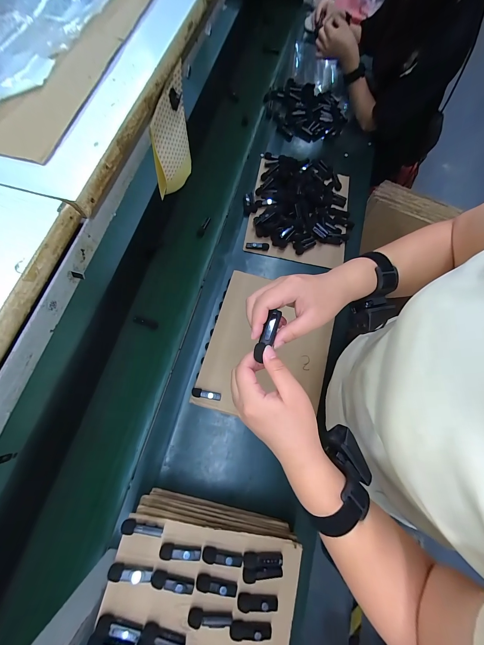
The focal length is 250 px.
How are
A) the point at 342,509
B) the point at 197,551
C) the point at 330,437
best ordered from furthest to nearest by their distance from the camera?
the point at 197,551
the point at 330,437
the point at 342,509

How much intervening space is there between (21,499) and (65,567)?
16.6 centimetres

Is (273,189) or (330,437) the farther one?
(273,189)

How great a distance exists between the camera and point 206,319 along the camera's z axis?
0.653 meters

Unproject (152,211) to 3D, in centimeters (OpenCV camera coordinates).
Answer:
(-21.8, -27.0, 59.8)

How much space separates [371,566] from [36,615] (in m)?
0.585

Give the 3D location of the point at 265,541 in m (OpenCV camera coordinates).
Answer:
(0.040, 0.377, 0.423)

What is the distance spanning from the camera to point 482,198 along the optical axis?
1717 millimetres

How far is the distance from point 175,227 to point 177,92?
0.372 m

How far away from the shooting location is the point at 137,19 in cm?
25.5

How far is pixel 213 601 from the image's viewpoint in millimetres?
386

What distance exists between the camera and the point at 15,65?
225 mm

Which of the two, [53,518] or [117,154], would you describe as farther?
[53,518]

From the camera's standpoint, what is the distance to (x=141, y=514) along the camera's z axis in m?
0.406

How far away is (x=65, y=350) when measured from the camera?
0.655m

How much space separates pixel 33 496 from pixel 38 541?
8.8 centimetres

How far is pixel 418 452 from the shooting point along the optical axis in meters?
0.198

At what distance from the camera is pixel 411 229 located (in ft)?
2.687

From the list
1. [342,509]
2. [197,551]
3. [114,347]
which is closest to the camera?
[342,509]

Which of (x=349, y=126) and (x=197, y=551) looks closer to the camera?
(x=197, y=551)

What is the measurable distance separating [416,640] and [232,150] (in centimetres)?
153.2

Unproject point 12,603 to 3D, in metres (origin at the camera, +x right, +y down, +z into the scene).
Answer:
(-0.400, 0.489, 0.428)

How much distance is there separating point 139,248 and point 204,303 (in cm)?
22.0
